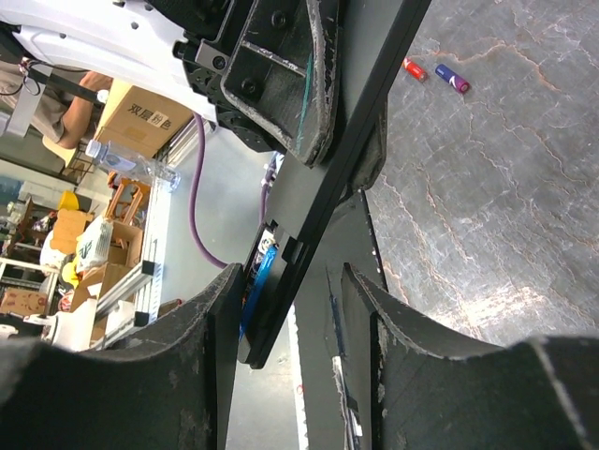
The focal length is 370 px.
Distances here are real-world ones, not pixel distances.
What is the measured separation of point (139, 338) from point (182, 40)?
0.899 feet

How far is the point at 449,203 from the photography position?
12.33 inches

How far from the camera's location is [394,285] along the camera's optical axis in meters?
0.329

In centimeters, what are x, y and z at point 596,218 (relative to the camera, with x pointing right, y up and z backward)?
(19.3, 0.4, -23.4)

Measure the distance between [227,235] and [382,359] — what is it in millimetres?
511

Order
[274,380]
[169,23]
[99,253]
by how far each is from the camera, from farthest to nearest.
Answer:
[99,253] > [274,380] > [169,23]

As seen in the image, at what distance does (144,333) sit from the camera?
81mm

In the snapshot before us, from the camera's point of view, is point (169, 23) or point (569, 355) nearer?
point (569, 355)

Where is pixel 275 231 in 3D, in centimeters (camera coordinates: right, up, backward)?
(-0.8, -0.2, -13.6)

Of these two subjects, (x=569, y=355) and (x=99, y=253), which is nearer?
(x=569, y=355)

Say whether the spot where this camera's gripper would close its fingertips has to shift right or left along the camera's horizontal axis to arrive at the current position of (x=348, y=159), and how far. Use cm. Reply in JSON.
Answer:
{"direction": "right", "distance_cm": 1.8}

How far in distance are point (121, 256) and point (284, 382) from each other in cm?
274.4

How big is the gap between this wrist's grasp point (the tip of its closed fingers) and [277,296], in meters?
0.023

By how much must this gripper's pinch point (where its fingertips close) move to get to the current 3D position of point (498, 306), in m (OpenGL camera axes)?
(0.146, -0.039, -0.111)

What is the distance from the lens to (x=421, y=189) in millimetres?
338

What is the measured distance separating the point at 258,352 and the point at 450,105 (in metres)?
0.308

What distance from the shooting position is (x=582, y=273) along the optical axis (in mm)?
230

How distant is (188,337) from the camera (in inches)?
3.06

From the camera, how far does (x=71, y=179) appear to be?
491.5 cm

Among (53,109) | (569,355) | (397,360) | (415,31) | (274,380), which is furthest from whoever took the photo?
(53,109)

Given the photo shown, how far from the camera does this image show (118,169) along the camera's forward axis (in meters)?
0.747

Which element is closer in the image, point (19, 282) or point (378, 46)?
point (378, 46)

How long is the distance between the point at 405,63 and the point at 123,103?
65.5cm

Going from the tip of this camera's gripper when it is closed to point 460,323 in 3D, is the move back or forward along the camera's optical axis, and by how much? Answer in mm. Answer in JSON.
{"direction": "forward", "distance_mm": 126}

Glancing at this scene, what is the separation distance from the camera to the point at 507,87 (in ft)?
1.006

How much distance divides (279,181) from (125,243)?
305.3 cm

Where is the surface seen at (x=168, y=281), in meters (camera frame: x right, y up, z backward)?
(-0.243, -0.105, -0.683)
